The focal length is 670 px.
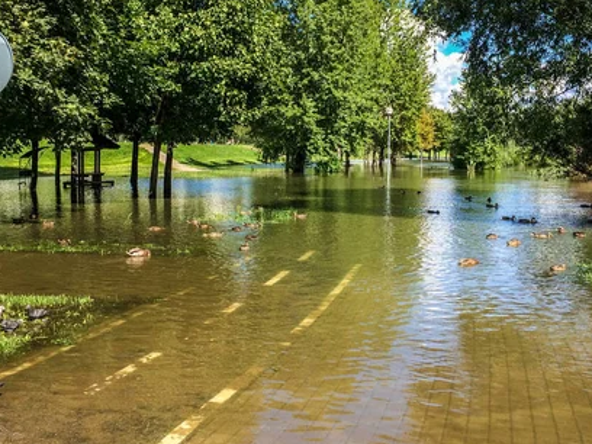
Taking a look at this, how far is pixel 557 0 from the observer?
19252mm

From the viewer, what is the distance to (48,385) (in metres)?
6.42

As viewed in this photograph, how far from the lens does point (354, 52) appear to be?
4964 cm

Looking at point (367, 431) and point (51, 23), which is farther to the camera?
point (51, 23)

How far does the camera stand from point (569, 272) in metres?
13.9

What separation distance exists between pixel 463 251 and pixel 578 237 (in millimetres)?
5261

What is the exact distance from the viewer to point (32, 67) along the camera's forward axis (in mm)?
15179

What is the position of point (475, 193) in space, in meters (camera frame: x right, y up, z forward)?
(10.50, 1.68, 39.66)

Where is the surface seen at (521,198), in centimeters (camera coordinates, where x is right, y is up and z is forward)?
(1211, 130, 3642)

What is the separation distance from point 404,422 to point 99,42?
53.2 ft

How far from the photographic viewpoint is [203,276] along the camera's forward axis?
41.4 feet

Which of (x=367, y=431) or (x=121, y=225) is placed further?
(x=121, y=225)

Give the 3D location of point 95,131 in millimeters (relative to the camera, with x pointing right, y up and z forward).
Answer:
(-8990, 4057, 29416)

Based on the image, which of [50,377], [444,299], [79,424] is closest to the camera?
[79,424]

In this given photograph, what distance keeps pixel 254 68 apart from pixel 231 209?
242 inches

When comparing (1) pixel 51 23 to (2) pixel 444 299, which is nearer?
(2) pixel 444 299

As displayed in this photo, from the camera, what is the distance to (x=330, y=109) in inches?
1739

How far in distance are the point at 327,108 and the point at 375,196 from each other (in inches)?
446

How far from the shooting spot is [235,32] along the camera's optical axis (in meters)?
27.9

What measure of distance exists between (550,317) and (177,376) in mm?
5794

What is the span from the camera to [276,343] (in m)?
8.19

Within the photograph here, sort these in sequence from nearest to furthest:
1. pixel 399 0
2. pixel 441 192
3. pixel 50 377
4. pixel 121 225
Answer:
pixel 50 377
pixel 121 225
pixel 441 192
pixel 399 0

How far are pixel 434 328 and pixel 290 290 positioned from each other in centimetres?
308
